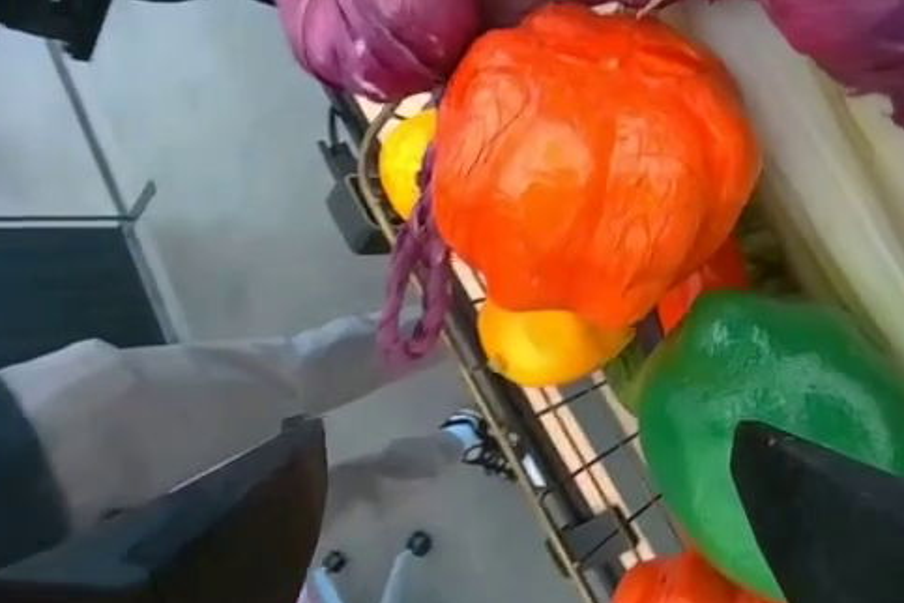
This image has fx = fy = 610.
**Imagine looking back at the camera from the far side of the scene. Would the lemon @ (541, 345) be on your right or left compared to the green pepper @ (740, 373)?**
Right.

**If the photo were cut vertically halfway between the green pepper @ (740, 373) and the lemon @ (541, 345), would the green pepper @ (740, 373) be on the left or right piece?**
Right.

**To tow the orange tomato @ (590, 158) farther from the pale leek @ (861, 186), which way should the robot drag it, left or right?**
Left.

**Once the photo is flipped left to right, which side of the frame holds the orange tomato @ (590, 158), right or left?**
Left.

**If you spun the picture half a turn, which of the green pepper @ (740, 373) or the pale leek @ (861, 186) would sit lower in the frame?**
The pale leek.

